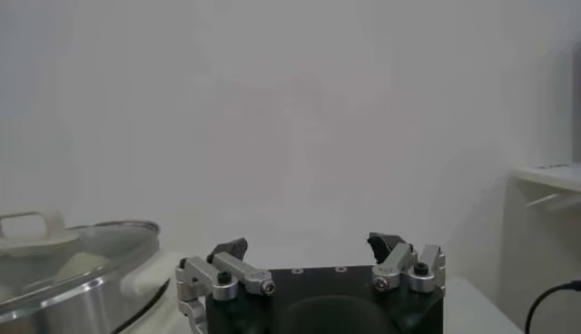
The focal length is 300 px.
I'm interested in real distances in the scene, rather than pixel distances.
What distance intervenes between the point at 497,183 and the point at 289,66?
46.4cm

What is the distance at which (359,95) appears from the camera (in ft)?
1.843

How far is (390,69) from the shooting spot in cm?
55.3

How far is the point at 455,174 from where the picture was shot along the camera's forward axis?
586mm

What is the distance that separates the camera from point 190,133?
1.901 feet

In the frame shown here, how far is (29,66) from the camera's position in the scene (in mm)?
582

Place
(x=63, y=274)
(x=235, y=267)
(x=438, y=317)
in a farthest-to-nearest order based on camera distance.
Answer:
(x=63, y=274) > (x=235, y=267) > (x=438, y=317)

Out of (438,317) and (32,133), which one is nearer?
(438,317)

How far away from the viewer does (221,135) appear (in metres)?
0.577

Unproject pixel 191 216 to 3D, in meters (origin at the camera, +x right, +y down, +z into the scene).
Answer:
(-0.209, 0.093, 0.611)

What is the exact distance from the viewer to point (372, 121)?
0.569 metres

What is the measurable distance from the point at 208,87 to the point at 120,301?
0.384 metres

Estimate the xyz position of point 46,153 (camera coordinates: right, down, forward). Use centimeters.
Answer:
(-50.8, -3.4, 61.3)

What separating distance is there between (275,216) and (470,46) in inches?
19.07

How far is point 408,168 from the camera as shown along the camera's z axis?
1.917 ft

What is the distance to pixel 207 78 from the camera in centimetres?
55.7

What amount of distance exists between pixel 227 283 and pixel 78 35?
0.635 m

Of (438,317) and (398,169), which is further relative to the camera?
(398,169)

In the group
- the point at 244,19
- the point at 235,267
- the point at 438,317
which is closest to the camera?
the point at 438,317

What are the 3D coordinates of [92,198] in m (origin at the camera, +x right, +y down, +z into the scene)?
(-0.419, 0.058, 0.621)

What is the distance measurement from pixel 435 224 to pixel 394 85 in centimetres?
28.7

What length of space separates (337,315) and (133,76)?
59.3cm
